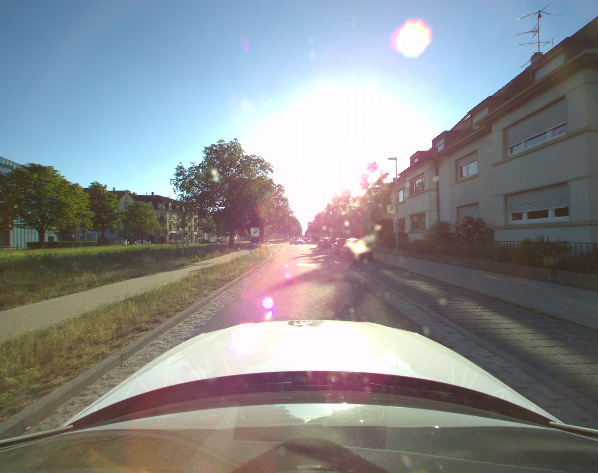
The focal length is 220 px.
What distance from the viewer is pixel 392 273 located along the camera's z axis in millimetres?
9440

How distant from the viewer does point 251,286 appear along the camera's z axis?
721 cm

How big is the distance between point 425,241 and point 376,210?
1499 cm

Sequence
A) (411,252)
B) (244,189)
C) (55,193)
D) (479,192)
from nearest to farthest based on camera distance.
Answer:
(479,192) → (411,252) → (244,189) → (55,193)

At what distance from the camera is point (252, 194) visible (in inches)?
1045

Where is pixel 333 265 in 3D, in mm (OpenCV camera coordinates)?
(1685, 1701, 12589)

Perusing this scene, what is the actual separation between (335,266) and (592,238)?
366 inches

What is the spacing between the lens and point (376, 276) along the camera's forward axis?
349 inches

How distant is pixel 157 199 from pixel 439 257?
3388 inches

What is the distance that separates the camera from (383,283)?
7.61 m

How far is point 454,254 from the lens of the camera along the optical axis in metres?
11.1

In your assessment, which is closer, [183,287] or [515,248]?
[183,287]

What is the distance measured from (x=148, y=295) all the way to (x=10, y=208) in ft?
112

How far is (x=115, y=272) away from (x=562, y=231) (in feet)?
54.5

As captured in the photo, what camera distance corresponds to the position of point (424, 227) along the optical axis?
17.6 metres

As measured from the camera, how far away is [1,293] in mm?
5144

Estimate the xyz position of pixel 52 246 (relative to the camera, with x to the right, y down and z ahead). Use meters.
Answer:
(-38.75, 1.69, 34.52)

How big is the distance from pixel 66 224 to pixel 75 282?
29.9 m

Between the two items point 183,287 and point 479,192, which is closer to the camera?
point 183,287

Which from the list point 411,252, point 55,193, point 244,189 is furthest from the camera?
point 55,193

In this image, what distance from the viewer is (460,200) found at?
1423cm

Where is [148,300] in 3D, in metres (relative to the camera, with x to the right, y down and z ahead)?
(-3.70, 1.54, 5.36)

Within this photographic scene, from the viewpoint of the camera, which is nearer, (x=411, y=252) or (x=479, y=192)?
(x=479, y=192)
